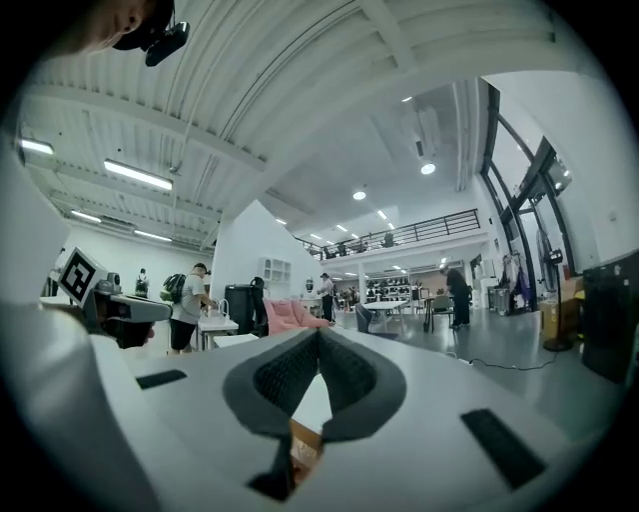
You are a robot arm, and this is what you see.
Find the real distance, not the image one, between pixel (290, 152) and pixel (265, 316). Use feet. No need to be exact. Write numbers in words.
Seven feet.
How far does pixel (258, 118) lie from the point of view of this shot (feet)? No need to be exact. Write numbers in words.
Four feet.
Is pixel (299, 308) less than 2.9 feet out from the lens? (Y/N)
N.
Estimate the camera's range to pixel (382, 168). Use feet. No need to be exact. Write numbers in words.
Seventeen feet.
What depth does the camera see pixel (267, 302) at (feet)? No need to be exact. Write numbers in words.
Six feet.
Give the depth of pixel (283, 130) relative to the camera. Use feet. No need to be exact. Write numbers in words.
Four feet.
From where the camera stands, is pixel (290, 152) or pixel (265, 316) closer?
Pixel (290, 152).
